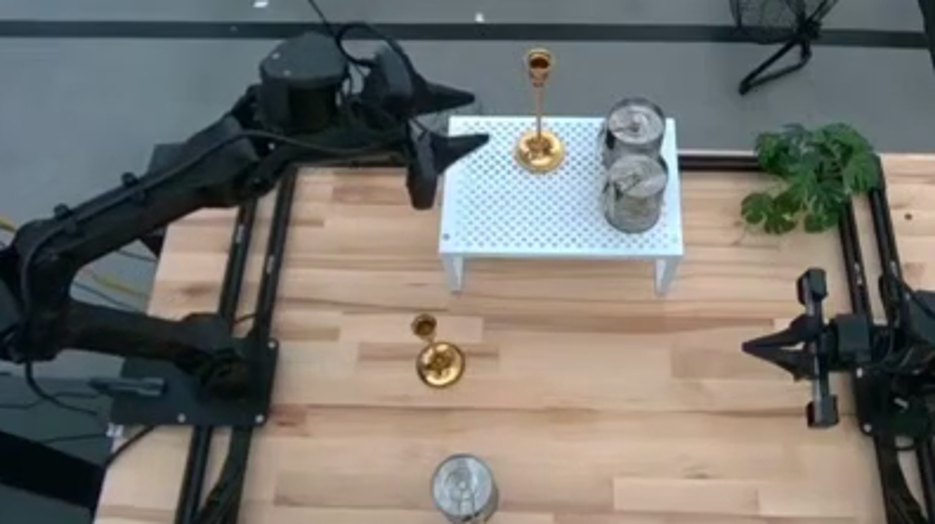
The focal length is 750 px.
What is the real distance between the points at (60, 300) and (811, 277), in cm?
76.7
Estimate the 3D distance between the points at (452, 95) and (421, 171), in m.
0.127
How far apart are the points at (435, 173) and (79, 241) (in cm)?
31.8
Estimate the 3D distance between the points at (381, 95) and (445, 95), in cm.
11.0
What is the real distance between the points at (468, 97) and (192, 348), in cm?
43.7
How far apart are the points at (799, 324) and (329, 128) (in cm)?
55.4
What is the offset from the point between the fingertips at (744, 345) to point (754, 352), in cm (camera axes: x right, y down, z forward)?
0.9, 0.7, -0.9
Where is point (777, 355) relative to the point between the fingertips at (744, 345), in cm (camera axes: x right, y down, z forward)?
3.4, 0.9, -1.5
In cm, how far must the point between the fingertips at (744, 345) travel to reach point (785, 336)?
4.6
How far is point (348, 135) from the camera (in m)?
0.745
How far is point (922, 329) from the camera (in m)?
0.777
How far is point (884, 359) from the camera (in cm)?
84.9
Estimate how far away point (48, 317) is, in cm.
67.0
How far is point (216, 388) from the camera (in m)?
0.941
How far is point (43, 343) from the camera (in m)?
0.689
